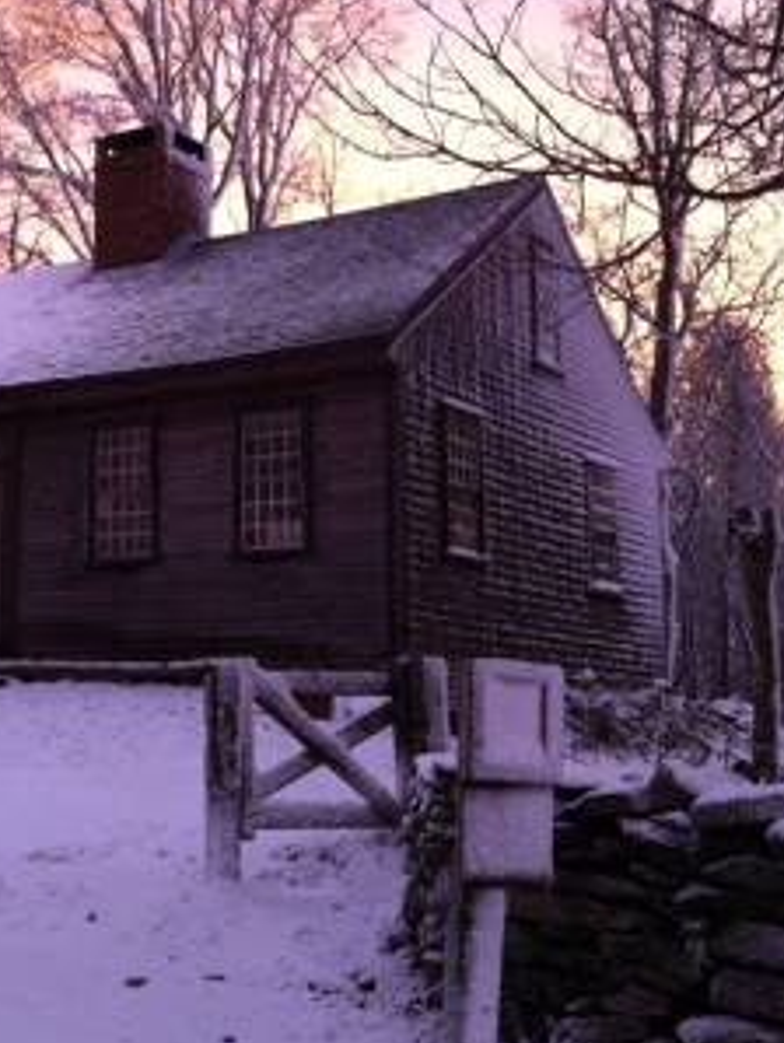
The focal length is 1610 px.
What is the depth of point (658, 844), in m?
5.99
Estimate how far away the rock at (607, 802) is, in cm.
627.5
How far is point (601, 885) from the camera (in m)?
6.22
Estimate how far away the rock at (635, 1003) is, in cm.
600.4
